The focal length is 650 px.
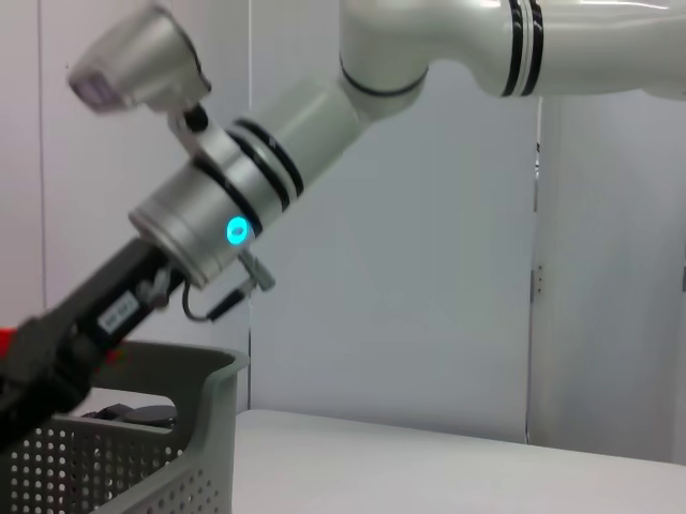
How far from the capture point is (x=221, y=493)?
397mm

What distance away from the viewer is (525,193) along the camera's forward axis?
33.64 inches

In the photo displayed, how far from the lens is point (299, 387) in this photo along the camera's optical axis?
37.39 inches

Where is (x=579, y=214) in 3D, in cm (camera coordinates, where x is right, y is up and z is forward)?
(31.3, 6.0, 84.5)

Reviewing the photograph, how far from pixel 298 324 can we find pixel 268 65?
374mm

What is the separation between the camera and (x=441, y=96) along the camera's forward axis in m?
0.87

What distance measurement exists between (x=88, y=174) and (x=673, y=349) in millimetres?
723

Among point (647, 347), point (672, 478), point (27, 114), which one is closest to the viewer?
point (27, 114)

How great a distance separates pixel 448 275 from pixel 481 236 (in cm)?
6.9

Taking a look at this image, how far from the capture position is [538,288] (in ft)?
2.84

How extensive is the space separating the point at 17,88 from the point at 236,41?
1.403 ft

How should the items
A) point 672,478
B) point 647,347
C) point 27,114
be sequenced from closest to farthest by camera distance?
1. point 27,114
2. point 672,478
3. point 647,347

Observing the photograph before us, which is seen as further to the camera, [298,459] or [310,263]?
[310,263]

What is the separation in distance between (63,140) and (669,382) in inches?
30.00

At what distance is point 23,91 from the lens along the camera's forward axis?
0.57 metres

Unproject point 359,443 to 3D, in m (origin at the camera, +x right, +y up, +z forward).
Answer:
(0.030, -0.228, 0.818)

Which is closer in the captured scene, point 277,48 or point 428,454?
point 428,454

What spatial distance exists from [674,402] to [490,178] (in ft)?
1.21

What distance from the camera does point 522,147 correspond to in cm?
85.1

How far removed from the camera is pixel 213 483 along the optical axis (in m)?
0.39

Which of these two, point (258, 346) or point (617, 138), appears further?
point (258, 346)

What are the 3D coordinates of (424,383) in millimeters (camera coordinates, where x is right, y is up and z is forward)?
(124, -170, 906)

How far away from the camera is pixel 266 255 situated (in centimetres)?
94.6
